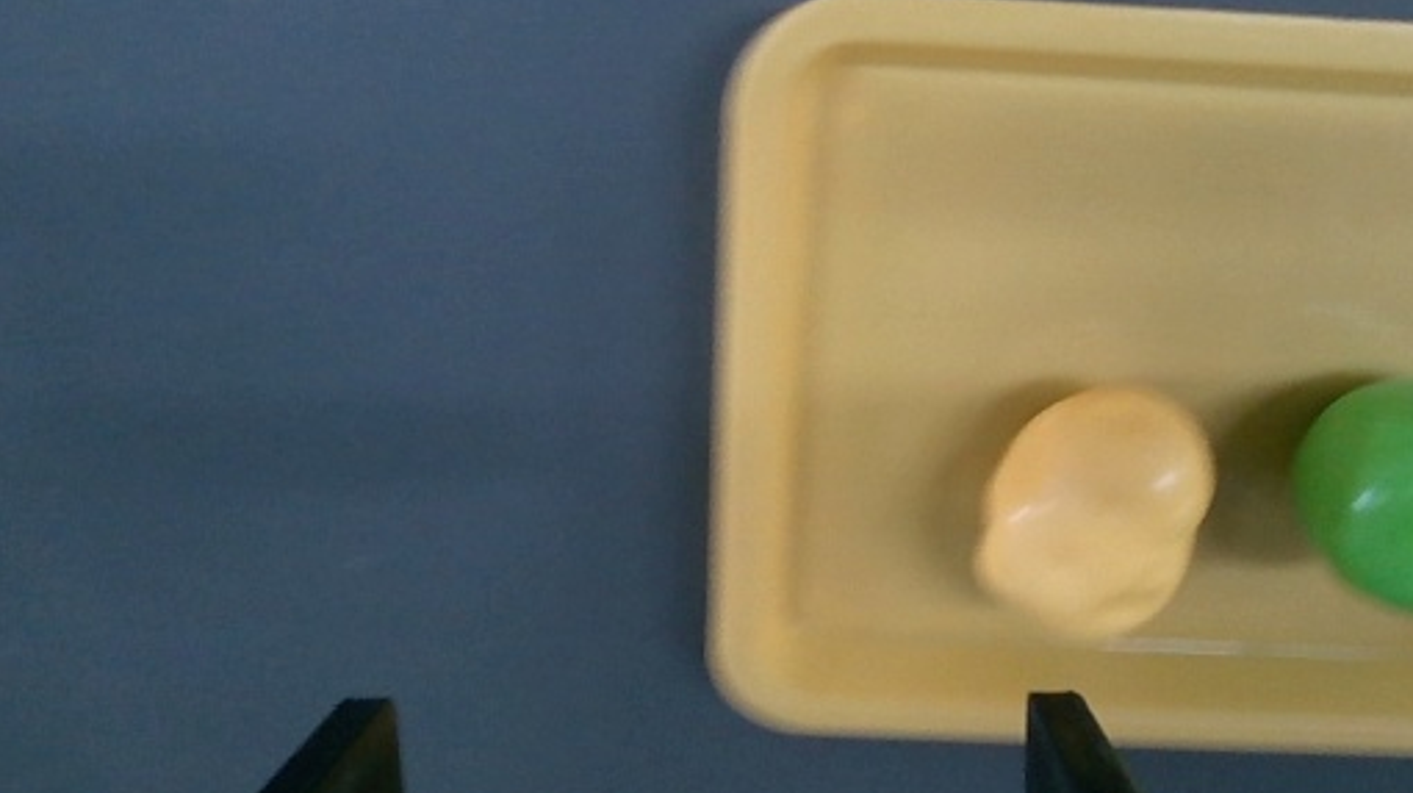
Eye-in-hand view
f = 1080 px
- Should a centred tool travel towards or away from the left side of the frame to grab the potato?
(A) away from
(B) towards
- (A) away from
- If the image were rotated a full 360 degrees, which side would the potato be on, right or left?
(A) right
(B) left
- (A) right
